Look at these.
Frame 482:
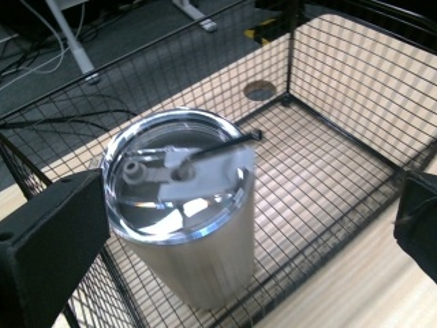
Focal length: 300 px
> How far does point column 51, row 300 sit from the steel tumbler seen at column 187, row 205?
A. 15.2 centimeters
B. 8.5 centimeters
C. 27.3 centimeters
B. 8.5 centimeters
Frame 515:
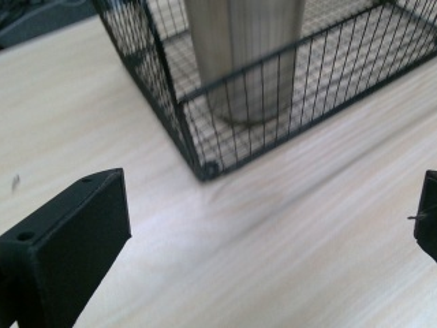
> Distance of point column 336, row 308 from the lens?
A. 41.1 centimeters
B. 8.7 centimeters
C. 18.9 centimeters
C. 18.9 centimeters
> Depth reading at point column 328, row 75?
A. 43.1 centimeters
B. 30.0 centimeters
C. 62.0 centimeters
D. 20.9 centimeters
B. 30.0 centimeters
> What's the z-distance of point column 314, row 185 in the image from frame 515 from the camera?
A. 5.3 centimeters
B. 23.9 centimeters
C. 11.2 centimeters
B. 23.9 centimeters
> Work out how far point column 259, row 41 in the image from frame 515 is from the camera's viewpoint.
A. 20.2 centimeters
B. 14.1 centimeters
A. 20.2 centimeters
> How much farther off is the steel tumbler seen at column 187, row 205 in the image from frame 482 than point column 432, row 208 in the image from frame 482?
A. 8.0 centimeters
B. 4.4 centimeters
A. 8.0 centimeters
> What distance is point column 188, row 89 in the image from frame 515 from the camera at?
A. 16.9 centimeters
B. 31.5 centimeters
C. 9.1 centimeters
B. 31.5 centimeters
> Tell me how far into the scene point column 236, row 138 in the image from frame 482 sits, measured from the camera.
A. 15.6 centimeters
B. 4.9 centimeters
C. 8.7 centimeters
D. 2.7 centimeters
A. 15.6 centimeters
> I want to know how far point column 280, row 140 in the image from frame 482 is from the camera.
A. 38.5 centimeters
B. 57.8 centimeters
A. 38.5 centimeters
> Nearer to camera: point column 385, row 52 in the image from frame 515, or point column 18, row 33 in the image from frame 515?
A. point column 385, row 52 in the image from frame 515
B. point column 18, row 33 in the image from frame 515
A. point column 385, row 52 in the image from frame 515
